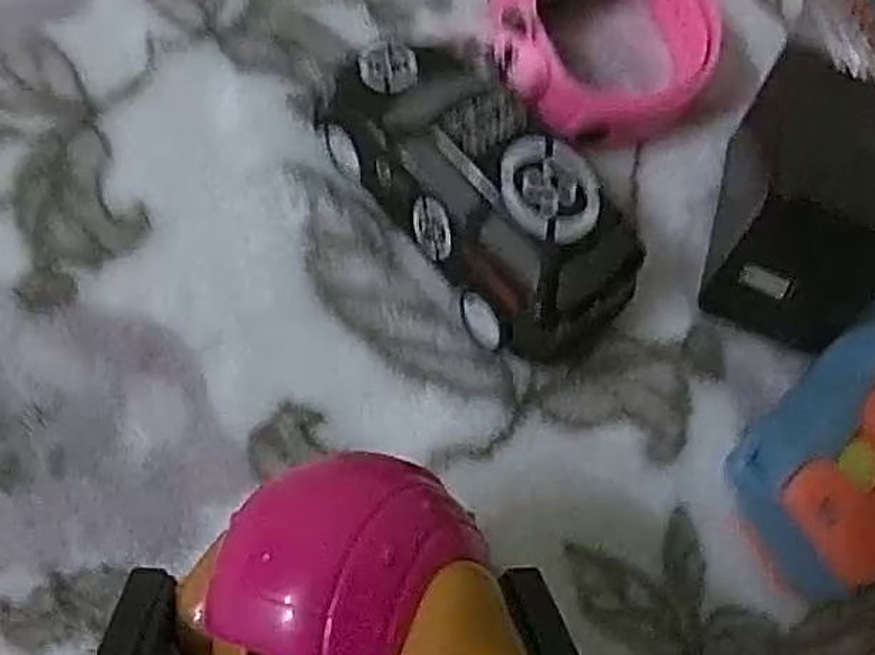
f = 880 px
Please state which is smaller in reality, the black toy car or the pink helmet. the pink helmet
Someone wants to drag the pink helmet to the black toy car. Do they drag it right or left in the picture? right
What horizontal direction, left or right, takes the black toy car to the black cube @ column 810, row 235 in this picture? right
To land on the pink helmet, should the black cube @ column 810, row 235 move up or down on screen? down
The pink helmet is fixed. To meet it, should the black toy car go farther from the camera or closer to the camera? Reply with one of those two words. closer
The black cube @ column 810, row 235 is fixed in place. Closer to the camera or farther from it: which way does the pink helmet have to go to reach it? farther
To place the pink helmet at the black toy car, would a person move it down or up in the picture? up
